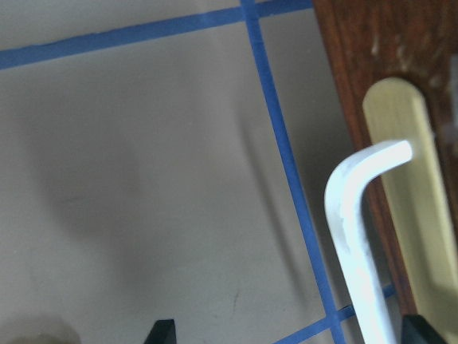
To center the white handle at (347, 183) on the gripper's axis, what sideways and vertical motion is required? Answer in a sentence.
Go 1.8 centimeters right and 6.5 centimeters up.
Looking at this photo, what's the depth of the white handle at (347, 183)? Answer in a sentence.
Its depth is about 12.2 centimeters.
